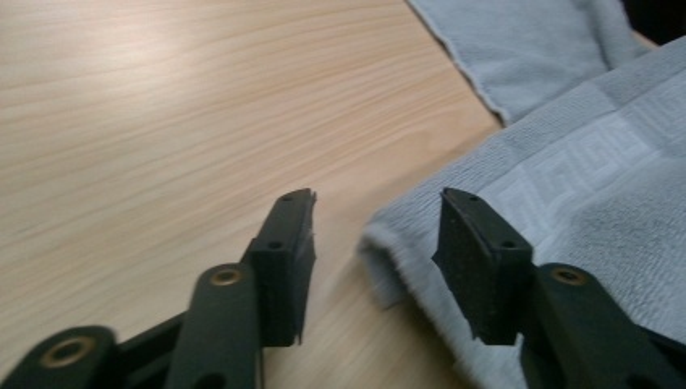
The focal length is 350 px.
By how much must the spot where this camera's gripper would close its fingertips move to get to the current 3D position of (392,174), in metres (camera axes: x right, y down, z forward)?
(0.015, -0.016, 0.063)

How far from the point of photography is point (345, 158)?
17.1cm

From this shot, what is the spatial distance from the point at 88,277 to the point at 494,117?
23.4cm

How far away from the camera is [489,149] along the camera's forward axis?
17.8 cm

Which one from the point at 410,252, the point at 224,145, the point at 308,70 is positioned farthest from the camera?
the point at 308,70

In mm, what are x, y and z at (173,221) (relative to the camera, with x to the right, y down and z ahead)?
(-61, 10, 127)

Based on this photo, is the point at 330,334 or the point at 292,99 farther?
the point at 292,99

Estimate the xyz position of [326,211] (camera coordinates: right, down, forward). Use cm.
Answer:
(-0.7, 0.8, 15.0)

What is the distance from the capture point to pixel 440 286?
10.7cm

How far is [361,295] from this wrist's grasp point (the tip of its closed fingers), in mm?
39

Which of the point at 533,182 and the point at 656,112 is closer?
the point at 533,182

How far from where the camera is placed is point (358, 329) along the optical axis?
126 mm

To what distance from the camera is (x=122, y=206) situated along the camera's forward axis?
124 millimetres

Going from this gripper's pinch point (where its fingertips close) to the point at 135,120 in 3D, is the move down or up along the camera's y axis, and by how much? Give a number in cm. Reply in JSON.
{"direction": "up", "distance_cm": 3.7}

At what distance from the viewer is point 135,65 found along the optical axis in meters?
0.163

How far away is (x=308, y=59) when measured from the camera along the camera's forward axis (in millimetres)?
207

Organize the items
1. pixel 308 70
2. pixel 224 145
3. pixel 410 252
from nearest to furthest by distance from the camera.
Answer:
1. pixel 410 252
2. pixel 224 145
3. pixel 308 70

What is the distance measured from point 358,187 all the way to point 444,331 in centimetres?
8.0

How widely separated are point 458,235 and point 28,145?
15.1 centimetres

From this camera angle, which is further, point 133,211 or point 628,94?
point 628,94

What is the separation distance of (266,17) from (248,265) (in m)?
0.193

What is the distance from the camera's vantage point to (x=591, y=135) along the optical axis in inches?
8.46

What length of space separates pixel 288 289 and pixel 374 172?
0.108 meters

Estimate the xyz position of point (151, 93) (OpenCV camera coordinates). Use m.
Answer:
(-0.085, -0.045, 0.157)

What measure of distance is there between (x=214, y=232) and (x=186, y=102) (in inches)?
2.66

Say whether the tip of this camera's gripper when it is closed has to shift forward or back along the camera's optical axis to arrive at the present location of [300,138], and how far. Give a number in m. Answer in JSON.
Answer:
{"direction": "forward", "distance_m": 0.057}

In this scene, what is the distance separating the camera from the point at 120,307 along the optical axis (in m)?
0.107
